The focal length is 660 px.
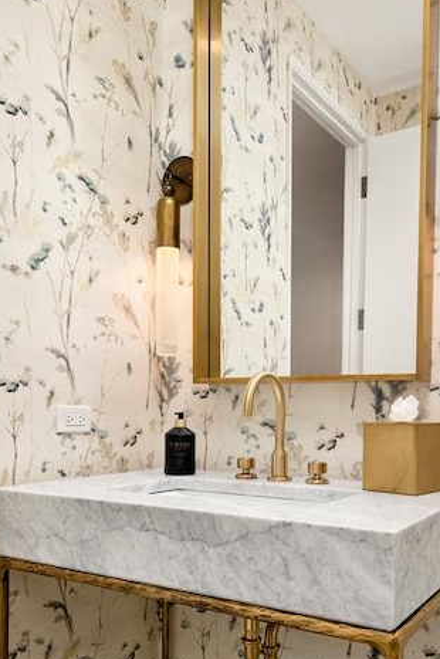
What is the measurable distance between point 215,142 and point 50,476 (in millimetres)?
989

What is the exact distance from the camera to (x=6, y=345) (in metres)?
1.50

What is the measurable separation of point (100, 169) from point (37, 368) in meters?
0.56

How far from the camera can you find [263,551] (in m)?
1.03

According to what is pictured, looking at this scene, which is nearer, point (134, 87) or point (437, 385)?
point (437, 385)

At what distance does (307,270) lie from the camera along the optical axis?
1655mm

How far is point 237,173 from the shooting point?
1.84 metres

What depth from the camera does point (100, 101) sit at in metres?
1.80

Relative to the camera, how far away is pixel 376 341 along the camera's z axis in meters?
1.51

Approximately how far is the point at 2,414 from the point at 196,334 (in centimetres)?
57

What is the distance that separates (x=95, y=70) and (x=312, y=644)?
1540 millimetres

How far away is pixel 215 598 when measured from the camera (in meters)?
1.08

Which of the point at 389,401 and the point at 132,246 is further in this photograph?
the point at 132,246

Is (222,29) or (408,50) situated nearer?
(408,50)

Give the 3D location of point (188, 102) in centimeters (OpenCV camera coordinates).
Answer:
(-8, -62, 196)

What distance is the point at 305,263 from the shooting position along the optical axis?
1661mm

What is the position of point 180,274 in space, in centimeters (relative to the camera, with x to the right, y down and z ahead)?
(-11, -14, 190)

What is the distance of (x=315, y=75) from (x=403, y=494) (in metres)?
1.04

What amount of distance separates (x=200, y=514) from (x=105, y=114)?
1142 millimetres

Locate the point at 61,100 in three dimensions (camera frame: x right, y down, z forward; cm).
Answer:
(-37, -53, 169)

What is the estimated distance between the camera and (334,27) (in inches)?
65.7
